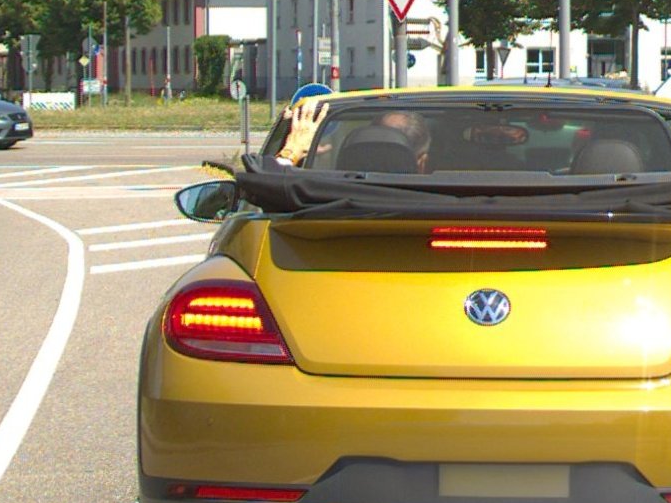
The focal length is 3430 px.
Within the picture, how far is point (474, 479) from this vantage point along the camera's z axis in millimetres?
8134

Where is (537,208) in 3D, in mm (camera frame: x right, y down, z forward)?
(504, -107, 8538)

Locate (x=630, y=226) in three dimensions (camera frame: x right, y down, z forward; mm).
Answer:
(731, -60, 8489)

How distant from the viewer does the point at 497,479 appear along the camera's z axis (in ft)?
26.5

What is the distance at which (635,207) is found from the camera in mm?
8456

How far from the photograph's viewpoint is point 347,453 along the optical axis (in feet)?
26.6

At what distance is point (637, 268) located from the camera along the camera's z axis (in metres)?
8.34

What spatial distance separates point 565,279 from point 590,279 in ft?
0.20

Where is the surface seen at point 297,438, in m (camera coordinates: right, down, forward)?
(-0.09, 0.43, 8.08)

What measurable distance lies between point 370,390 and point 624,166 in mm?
1646

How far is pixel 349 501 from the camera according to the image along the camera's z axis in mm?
8130

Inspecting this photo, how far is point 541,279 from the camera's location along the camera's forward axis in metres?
8.30

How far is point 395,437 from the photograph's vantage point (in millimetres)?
8070

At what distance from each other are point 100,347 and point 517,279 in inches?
420

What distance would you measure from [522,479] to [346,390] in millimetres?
470

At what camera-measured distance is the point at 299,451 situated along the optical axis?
8.08m
